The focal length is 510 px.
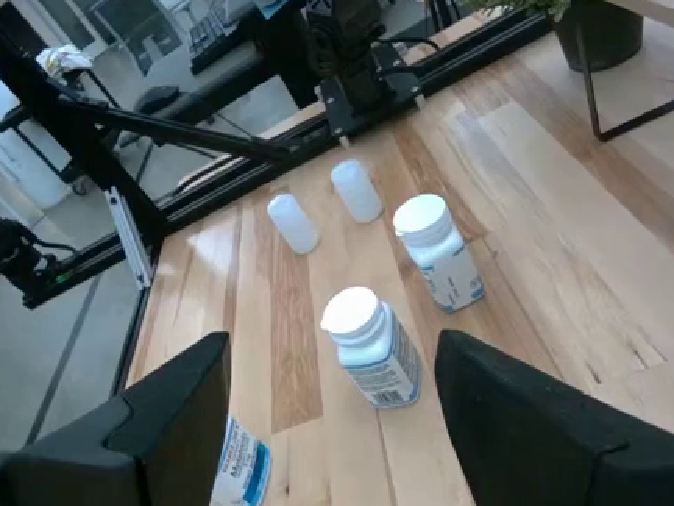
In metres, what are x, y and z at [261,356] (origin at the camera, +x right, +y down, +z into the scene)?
(-0.073, 0.099, 0.473)

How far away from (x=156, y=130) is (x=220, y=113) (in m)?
0.43

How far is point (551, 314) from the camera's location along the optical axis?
0.37 meters

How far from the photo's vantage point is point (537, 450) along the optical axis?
72 mm

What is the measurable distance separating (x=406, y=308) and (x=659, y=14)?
0.832ft

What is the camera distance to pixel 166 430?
64 mm

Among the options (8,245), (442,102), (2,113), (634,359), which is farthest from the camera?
(2,113)

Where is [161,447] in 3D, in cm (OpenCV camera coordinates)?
(-2.3, 2.5, 6.2)

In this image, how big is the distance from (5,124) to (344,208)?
12.813 ft

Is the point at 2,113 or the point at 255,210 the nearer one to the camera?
the point at 255,210

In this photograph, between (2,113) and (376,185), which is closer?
(376,185)

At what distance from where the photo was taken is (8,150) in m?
3.74

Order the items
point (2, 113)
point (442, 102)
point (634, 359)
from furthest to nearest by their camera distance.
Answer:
point (2, 113) > point (442, 102) > point (634, 359)

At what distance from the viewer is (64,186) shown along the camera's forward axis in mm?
4026

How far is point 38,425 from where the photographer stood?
7.044 feet

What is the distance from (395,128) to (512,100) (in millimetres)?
146

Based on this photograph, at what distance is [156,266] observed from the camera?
0.71m

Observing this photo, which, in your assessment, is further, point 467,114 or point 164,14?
point 164,14

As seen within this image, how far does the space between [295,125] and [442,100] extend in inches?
8.80

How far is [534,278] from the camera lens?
1.300 ft

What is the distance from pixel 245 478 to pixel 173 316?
293mm

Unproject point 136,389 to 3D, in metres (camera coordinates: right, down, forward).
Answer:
(-0.031, 0.021, 0.074)

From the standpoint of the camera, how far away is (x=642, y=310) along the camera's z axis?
341 mm
